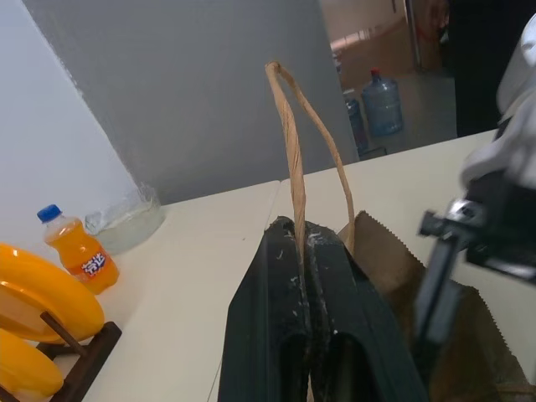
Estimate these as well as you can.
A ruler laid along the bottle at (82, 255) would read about 149 millimeters.
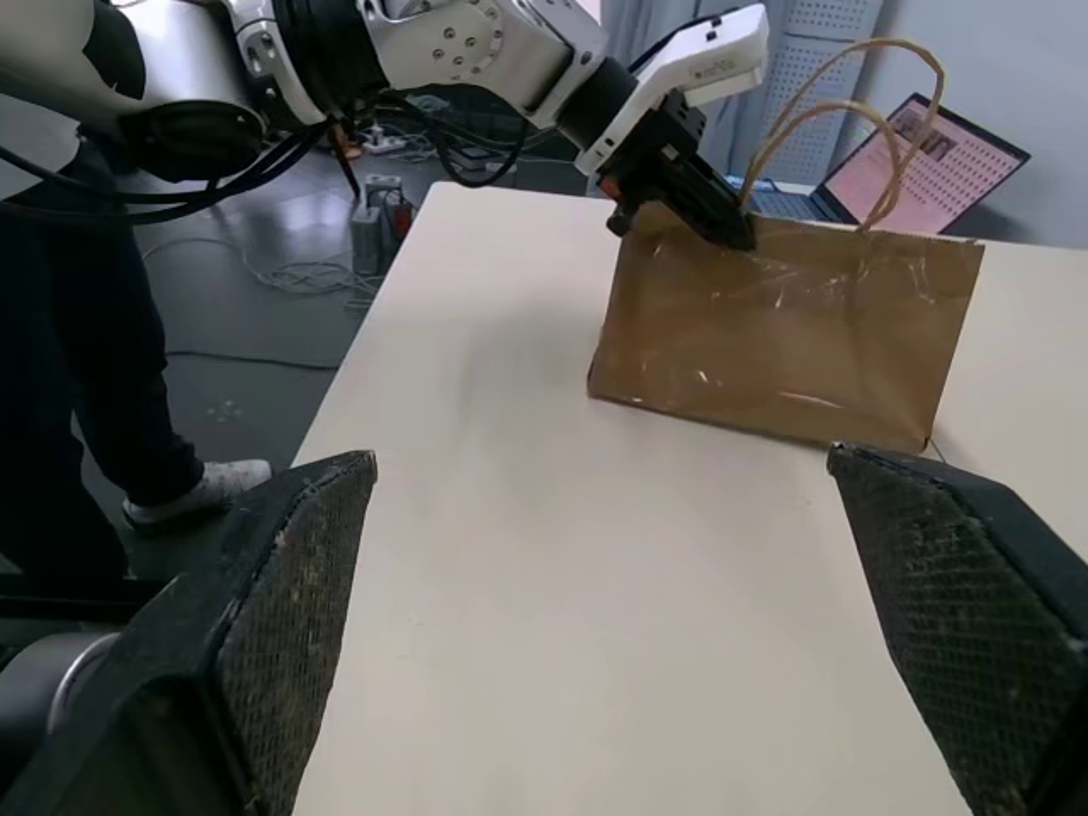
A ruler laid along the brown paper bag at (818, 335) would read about 201 millimeters.
